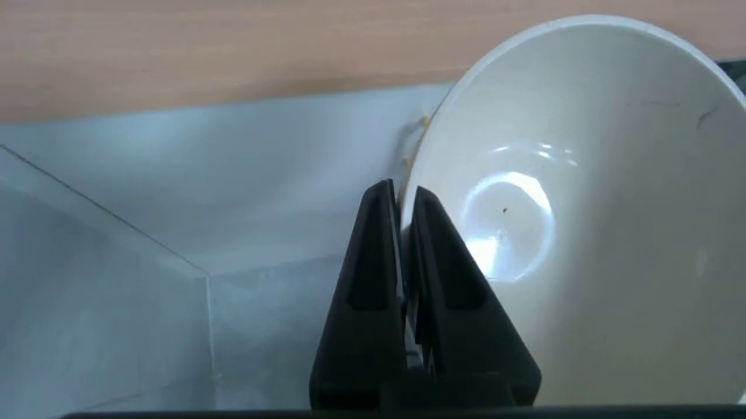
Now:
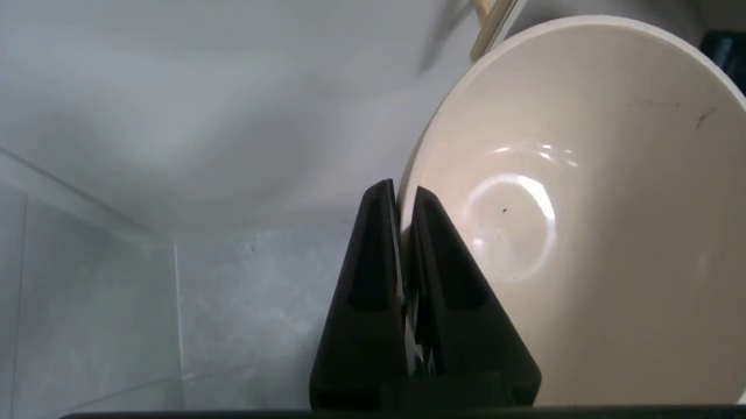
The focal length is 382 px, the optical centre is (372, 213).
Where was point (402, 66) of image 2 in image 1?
[374, 159]
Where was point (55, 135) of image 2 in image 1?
[123, 205]
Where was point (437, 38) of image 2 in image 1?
[397, 145]
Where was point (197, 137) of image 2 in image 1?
[224, 202]
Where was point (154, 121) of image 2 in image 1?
[196, 195]
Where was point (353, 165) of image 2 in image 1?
[340, 213]
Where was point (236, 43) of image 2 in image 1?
[262, 155]
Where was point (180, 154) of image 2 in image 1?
[209, 212]
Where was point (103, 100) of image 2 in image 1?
[165, 185]
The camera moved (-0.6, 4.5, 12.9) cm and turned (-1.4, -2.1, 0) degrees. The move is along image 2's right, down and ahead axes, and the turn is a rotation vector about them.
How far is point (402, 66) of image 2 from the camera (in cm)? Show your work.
Same point in image 1: (374, 159)
Lens distortion: small
Corrected for the turn = (374, 159) rotated by (1.4, 2.1, 0) degrees = (388, 149)
Parallax in y = 149 − 66 = 83 px
Pixels from centre = 149 − 213 = -64 px
Depth = (focal length × move down − pixels from centre × move ahead) / parallax = (382 × 4.5 − (-64) × 12.9) / 83 = (1719 − (-825.6)) / 83 = 2544.6 / 83 = 30.7 cm
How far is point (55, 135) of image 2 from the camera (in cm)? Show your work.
Same point in image 1: (123, 205)
Lens distortion: small
Corrected for the turn = (123, 205) rotated by (1.4, 2.1, 0) degrees = (142, 196)
Parallax in x = 142 − 55 = 87 px
Pixels from centre = 142 − 372 = -230 px
Depth = (focal length × move right − pixels from centre × move ahead) / parallax = (382 × (-0.6) − (-230) × 12.9) / 87 = (-229.2 − (-2967)) / 87 = 2737.8 / 87 = 31.5 cm
